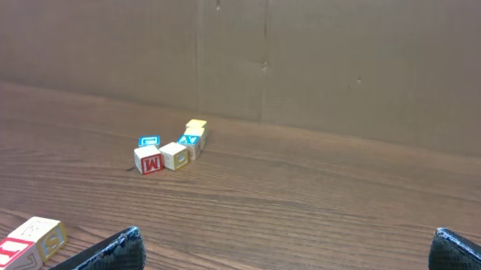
How deep is the blue-faced cube at (x=148, y=140) relative to the fingertips, in the gripper's pointing direction? Reply in plain English.
Answer: Approximately 34.8 cm.
How deep is the animal block at (x=174, y=151) relative to the fingertips, in the gripper's pointing direction? Reply in plain English.
Answer: Approximately 32.4 cm.
is the animal block at (x=174, y=151) on the gripper's right side
Answer: No.
